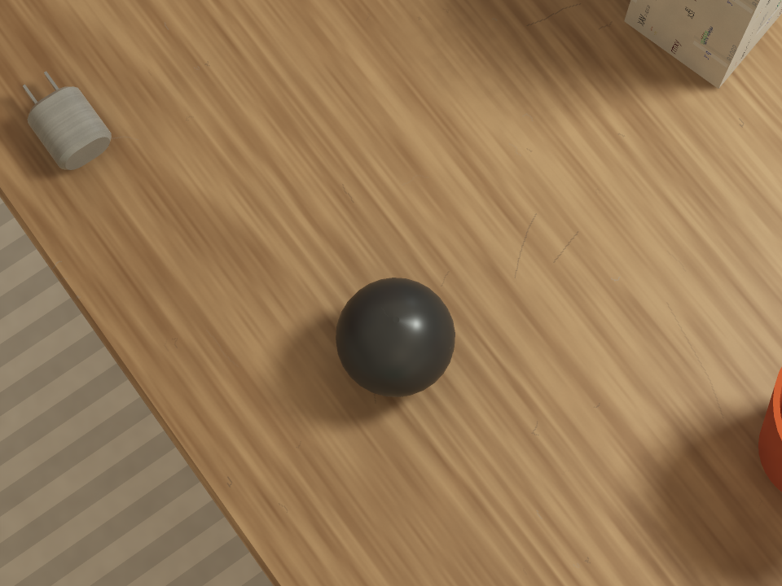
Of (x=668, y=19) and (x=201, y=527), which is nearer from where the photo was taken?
(x=668, y=19)

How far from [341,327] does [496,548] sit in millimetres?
128

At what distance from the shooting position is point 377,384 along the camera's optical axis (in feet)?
2.459

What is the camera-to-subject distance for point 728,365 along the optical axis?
793 mm

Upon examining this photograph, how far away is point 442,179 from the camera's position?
0.822 metres

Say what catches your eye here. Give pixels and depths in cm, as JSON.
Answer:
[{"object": "charger", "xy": [68, 126], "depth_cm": 80.4}]

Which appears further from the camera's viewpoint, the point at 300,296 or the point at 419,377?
the point at 300,296

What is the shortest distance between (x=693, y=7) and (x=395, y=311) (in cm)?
21.5

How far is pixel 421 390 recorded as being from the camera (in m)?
0.760

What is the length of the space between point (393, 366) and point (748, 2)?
0.238 meters

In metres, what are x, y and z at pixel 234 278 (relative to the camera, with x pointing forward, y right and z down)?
(0.805, -0.078, -0.007)

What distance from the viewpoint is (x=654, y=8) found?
2.686ft

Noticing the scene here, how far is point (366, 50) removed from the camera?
2.771 feet

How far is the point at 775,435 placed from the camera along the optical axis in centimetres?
71.1

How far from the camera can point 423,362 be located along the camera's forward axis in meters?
0.743

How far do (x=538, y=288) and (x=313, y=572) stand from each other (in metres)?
0.179

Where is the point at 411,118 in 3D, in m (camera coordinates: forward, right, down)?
(0.833, 0.011, -0.090)

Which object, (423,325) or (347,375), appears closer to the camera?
(423,325)
